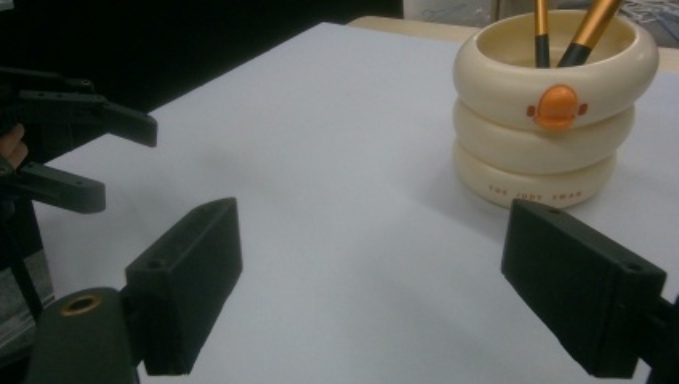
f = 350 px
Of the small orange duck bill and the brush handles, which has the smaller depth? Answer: The small orange duck bill is the nearer one.
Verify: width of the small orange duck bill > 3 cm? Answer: Nope
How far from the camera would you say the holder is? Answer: Around 17.6 cm.
